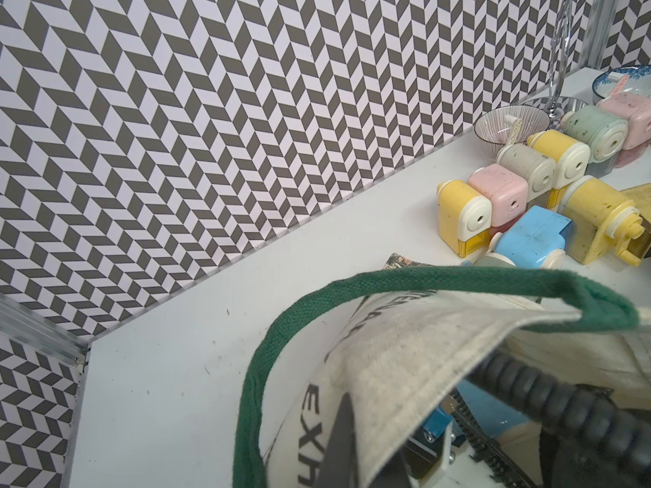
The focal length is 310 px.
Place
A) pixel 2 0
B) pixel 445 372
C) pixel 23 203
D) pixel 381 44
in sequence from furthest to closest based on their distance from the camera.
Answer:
pixel 381 44 > pixel 23 203 > pixel 2 0 > pixel 445 372

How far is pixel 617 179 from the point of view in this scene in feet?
1.640

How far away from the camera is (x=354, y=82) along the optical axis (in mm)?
554

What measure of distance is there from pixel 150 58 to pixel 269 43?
6.41 inches

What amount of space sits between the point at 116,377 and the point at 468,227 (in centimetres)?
57.3

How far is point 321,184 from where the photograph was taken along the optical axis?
0.635 m

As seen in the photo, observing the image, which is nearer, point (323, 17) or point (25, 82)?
point (25, 82)

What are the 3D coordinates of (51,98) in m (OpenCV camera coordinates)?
(-0.347, -0.172, 0.406)

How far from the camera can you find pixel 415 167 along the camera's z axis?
2.321 ft

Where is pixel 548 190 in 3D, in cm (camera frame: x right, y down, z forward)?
(33.6, -7.6, 45.8)

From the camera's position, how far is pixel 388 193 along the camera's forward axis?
2.225ft

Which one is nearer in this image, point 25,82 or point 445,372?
point 445,372

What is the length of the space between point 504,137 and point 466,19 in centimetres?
21.4

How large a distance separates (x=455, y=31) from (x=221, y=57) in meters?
0.426

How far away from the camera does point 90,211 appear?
491 millimetres

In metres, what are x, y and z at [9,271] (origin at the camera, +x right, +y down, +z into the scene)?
(-0.486, 0.040, 0.485)

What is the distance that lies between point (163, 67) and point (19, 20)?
0.140 meters

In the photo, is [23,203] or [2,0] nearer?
[2,0]

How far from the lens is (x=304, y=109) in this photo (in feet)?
1.779

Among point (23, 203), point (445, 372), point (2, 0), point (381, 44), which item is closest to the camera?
point (445, 372)

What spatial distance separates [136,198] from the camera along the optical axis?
507mm

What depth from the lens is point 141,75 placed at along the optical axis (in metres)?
0.429

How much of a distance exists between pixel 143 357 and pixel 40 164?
29.6cm
